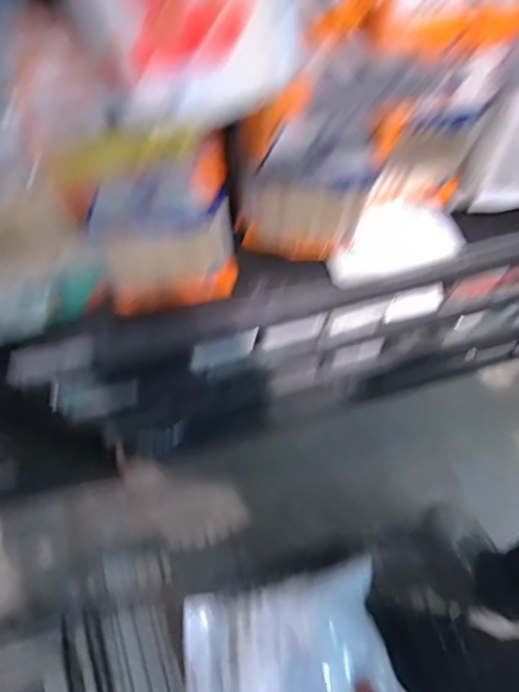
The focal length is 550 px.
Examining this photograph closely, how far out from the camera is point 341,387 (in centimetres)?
135.5

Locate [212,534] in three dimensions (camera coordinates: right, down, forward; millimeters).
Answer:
(-112, 443, 1296)

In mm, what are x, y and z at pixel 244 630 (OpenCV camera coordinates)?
(-21, 385, 743)

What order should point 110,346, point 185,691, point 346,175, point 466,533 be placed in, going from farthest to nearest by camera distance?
1. point 466,533
2. point 185,691
3. point 110,346
4. point 346,175

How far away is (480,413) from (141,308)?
998mm

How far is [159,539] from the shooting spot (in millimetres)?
1288

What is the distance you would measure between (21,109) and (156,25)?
0.501ft

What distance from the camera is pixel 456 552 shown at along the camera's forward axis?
47.85 inches

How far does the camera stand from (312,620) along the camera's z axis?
2.310 ft

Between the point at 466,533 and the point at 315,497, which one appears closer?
the point at 466,533

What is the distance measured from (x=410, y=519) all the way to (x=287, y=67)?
45.51 inches

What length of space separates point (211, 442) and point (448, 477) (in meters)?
0.566

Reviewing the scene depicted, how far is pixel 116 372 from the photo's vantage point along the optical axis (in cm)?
75.4

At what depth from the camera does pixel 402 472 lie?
51.77 inches

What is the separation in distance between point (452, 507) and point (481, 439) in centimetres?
18.7

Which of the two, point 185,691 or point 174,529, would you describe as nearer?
point 185,691

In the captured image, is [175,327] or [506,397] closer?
[175,327]

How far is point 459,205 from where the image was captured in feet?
2.305

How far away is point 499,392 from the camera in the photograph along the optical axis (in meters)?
1.362

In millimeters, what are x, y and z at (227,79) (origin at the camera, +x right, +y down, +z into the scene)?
(-20, -168, 345)

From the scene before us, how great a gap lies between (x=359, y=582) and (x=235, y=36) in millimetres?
638

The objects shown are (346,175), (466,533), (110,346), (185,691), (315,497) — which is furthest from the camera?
(315,497)

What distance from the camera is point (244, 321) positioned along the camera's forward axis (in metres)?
0.689
